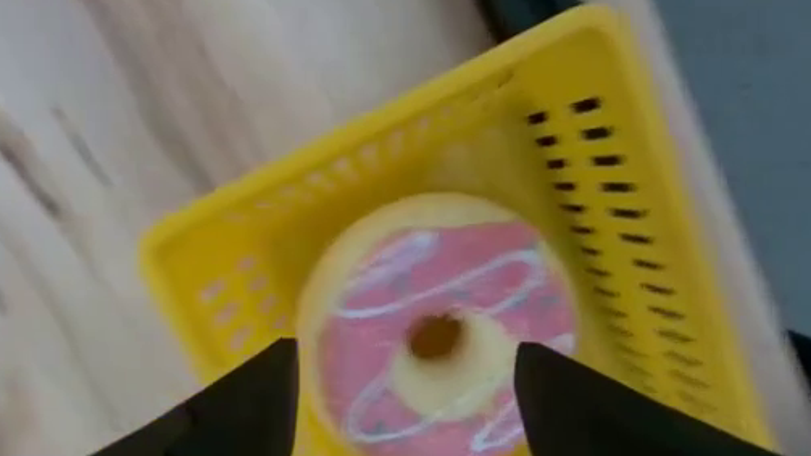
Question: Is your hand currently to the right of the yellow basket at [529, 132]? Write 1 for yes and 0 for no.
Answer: 0

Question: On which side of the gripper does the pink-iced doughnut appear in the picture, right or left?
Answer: Right

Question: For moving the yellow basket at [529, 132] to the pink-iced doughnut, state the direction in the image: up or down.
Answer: Down

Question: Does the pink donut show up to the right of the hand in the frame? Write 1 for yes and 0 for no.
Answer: 1

